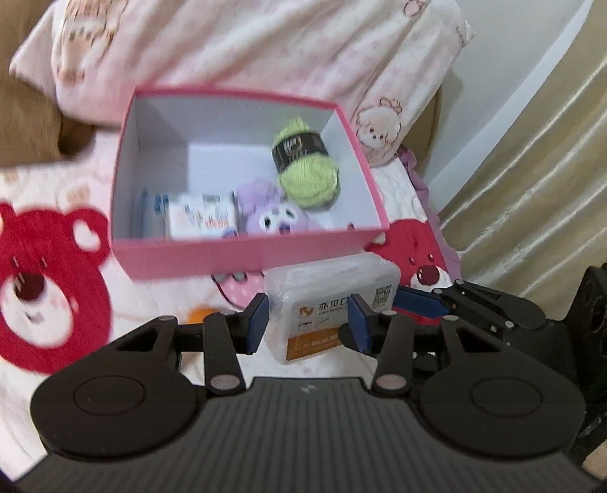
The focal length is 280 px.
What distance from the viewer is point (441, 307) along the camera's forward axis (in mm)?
183

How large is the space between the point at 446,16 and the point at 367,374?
556 millimetres

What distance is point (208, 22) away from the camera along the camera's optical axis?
0.851ft

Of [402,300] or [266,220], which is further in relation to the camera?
[266,220]

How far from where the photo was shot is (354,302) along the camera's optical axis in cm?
13.5

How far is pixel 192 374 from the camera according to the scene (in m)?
0.26

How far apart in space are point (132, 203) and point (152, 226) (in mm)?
43

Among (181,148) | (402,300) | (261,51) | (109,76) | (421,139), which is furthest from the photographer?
(421,139)

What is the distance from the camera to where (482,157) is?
32.57 inches

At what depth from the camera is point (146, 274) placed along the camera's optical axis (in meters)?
0.26

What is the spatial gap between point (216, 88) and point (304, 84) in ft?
0.43

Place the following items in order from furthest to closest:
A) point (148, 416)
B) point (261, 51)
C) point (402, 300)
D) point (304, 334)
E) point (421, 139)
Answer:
point (421, 139) → point (261, 51) → point (402, 300) → point (304, 334) → point (148, 416)

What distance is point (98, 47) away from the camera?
209 millimetres

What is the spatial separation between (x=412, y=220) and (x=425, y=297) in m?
0.32

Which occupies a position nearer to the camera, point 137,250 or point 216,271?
point 137,250

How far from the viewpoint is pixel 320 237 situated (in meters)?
0.28

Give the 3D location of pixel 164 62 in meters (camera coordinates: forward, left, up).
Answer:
(0.273, 0.179, 0.217)

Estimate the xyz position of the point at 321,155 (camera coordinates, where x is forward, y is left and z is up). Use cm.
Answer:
(36.4, -2.0, 10.6)

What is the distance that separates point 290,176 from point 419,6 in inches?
13.34

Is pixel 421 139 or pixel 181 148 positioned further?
pixel 421 139

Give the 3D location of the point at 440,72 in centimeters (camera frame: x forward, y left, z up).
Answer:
(39.5, -23.4, 28.6)

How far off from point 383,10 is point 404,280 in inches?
16.09

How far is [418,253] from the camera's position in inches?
17.75
